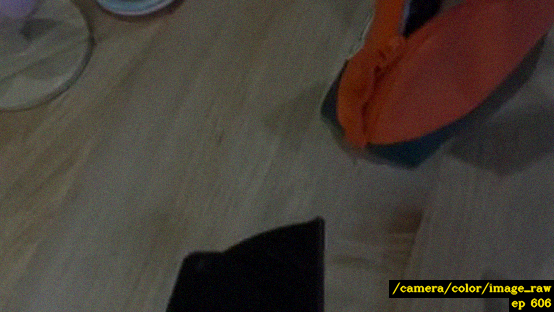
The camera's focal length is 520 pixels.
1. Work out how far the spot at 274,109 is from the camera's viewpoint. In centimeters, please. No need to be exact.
37 cm
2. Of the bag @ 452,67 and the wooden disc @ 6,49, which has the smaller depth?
the bag
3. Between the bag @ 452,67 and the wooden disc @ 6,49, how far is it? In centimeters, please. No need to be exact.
32 cm
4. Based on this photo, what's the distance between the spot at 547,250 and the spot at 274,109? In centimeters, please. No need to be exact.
20 cm
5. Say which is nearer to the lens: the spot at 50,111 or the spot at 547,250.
the spot at 547,250
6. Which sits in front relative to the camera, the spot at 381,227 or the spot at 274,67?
the spot at 381,227
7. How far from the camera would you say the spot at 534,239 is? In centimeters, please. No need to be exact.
30 cm
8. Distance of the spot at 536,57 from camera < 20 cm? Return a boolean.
false
